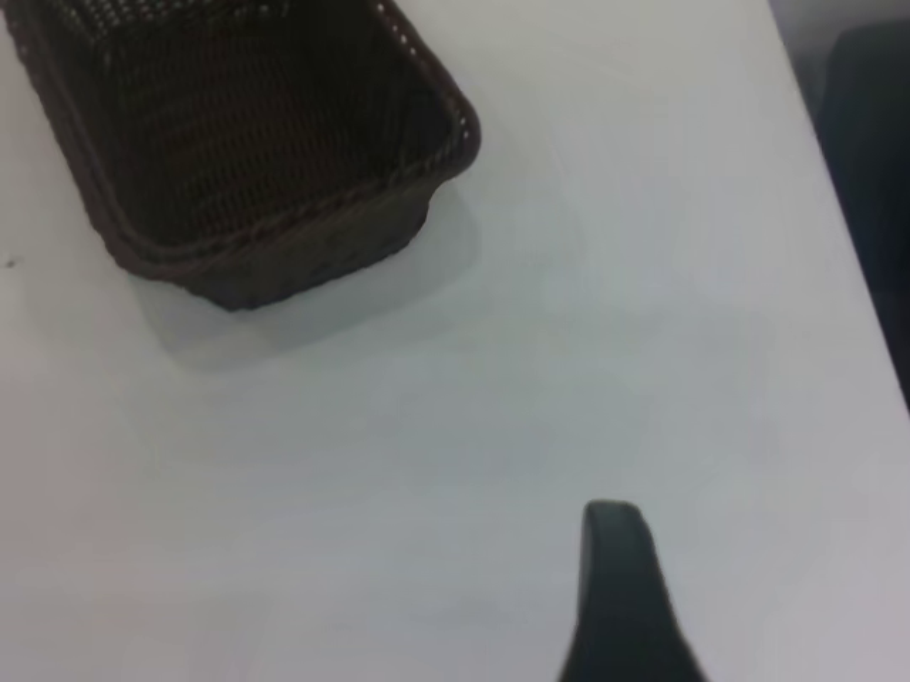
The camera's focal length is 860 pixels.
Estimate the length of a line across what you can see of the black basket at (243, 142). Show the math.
Physical size ≈ 19.8 cm
Edges: (63, 155), (477, 155)
Size in the image = 477 - 63 = 414 px
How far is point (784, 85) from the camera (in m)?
0.634
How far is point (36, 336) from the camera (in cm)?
48.8
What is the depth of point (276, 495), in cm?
44.9
